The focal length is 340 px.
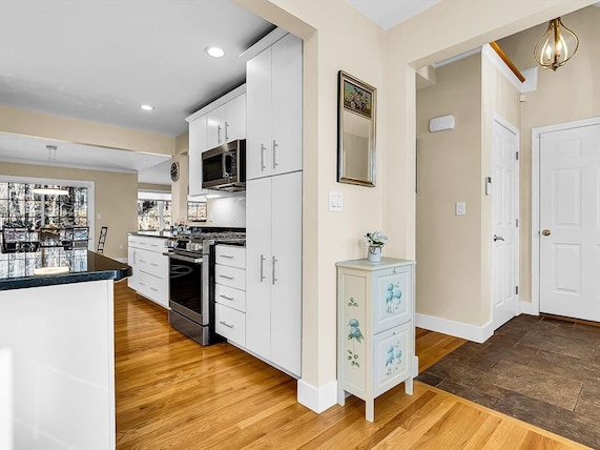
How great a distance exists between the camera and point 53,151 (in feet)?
20.8

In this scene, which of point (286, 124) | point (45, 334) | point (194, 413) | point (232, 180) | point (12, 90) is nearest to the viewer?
point (45, 334)

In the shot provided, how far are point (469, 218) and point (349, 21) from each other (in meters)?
1.93

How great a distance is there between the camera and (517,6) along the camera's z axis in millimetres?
1748

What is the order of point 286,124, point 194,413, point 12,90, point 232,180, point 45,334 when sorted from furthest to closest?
1. point 12,90
2. point 232,180
3. point 286,124
4. point 194,413
5. point 45,334

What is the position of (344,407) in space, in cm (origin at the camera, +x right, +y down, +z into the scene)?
(25, 105, 195)

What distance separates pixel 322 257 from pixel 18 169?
8369 millimetres

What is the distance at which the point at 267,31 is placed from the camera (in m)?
2.52

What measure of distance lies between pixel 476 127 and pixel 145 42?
283 cm

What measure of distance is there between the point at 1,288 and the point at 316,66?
68.5 inches

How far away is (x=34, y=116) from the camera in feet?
13.9

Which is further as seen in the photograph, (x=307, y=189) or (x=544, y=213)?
(x=544, y=213)

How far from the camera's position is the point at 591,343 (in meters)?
2.97

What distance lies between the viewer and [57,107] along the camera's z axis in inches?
161

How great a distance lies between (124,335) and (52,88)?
267 centimetres

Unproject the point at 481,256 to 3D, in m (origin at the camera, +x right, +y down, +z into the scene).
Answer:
(1.57, 0.27, 2.95)

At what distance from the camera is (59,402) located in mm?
1174

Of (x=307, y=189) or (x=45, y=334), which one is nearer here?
(x=45, y=334)

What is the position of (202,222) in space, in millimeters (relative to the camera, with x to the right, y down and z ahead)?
(-1352, -37, 4657)

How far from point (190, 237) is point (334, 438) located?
248 cm

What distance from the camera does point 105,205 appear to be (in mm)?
8307

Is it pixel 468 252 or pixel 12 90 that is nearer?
pixel 468 252

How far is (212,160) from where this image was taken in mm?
3346
